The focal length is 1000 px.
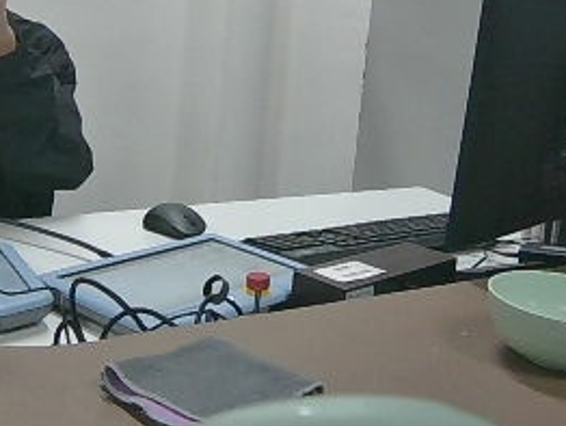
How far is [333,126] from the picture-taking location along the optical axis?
269.8 centimetres

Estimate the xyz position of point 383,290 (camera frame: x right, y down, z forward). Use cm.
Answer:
(11.9, 9.1, 120.4)

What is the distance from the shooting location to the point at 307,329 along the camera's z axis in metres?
0.917

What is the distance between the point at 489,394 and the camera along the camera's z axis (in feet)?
2.683

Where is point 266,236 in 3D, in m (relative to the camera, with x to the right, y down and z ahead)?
(-0.024, 0.034, 1.493)

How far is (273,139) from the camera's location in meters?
2.907

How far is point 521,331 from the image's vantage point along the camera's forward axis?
2.844ft

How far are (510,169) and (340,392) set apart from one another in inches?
18.77

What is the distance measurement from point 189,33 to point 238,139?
377 millimetres

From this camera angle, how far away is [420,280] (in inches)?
49.48

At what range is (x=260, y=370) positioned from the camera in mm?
793

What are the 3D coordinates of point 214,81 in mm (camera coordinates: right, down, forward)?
(-201, -388, 2935)

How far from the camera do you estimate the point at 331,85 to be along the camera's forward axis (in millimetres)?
2685

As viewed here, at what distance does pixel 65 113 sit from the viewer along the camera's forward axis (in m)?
1.498

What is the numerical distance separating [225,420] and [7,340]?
3.209ft

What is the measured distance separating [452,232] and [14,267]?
20.36 inches
